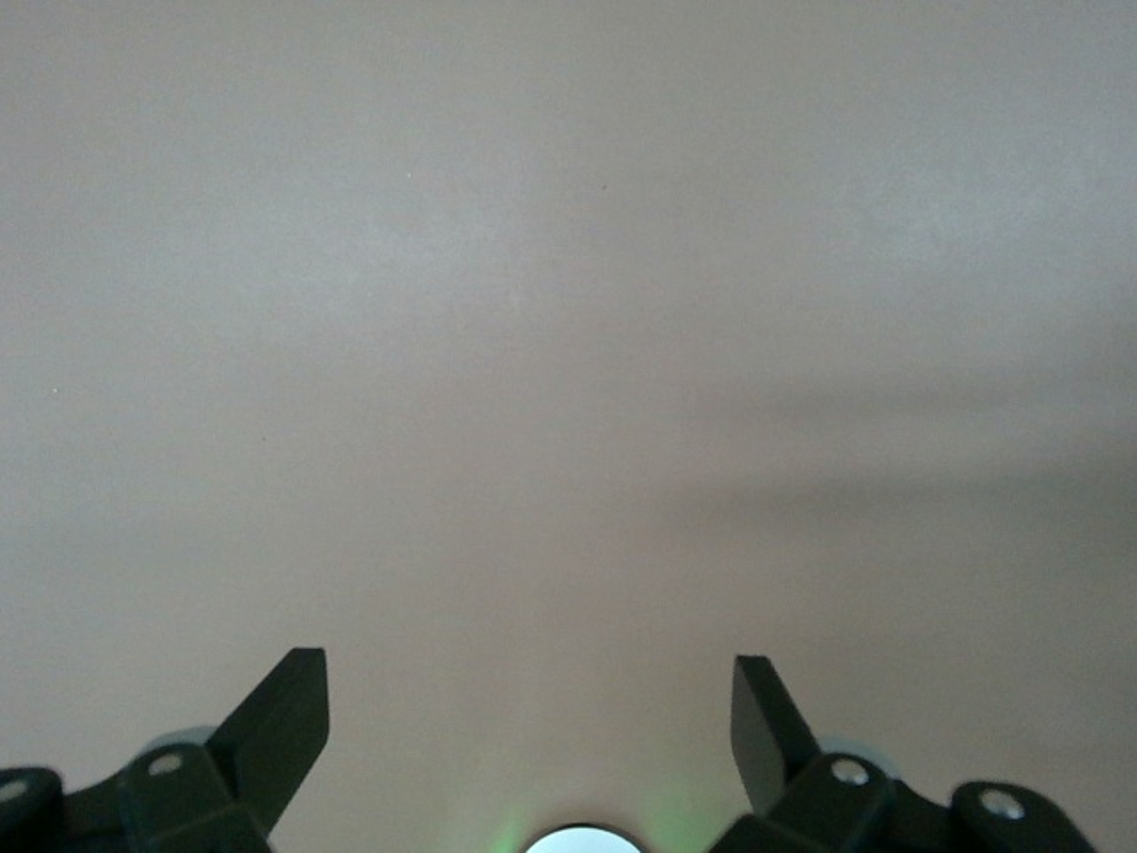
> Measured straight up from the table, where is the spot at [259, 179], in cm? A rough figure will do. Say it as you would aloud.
Zero centimetres
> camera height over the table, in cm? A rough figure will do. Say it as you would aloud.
Sixty-one centimetres
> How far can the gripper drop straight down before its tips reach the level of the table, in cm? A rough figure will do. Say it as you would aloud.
Forty-six centimetres
